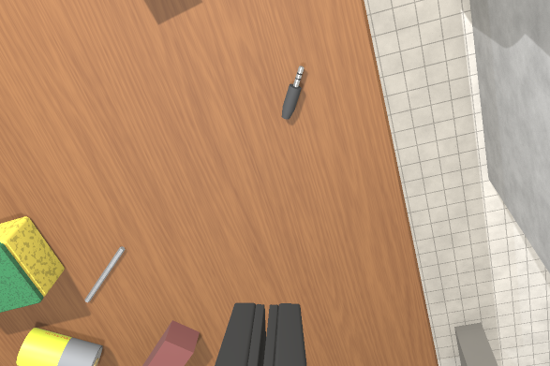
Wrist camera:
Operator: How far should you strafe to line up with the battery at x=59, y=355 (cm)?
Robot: left: 20.5 centimeters
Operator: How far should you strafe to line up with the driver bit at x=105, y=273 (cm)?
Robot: left: 15.9 centimeters
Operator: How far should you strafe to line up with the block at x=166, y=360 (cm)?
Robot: left: 11.3 centimeters
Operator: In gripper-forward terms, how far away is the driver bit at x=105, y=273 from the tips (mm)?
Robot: 233 millimeters
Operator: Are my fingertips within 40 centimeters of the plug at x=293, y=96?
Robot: yes
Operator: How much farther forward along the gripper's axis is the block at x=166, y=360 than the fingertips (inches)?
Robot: 8.4 inches
